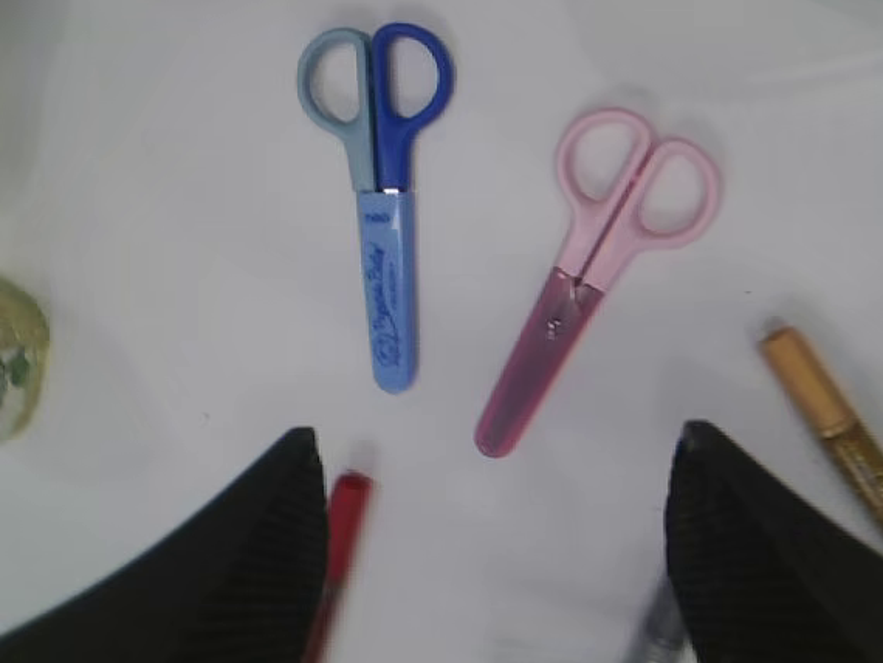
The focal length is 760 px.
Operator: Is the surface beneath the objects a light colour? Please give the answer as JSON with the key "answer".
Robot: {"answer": "yes"}
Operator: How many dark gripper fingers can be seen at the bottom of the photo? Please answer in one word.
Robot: Two
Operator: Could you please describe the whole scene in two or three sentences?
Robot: Several items are spread out on a white surface, including scissors in blue and pink, each with its blades in a matching cover. Around them are a red stick-like object, an orange-brown marker-like object, a dark slender item partly hidden at the bottom right, and a rounded yellowish-green object at the left edge. Two dark gripper fingers reach in from the bottom corners.
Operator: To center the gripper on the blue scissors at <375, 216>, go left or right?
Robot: Left
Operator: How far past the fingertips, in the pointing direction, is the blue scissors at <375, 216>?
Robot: Around 0.145 m
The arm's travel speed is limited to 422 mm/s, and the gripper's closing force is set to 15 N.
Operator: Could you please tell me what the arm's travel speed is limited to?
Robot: The arm's travel speed is limited to 422 mm/s.
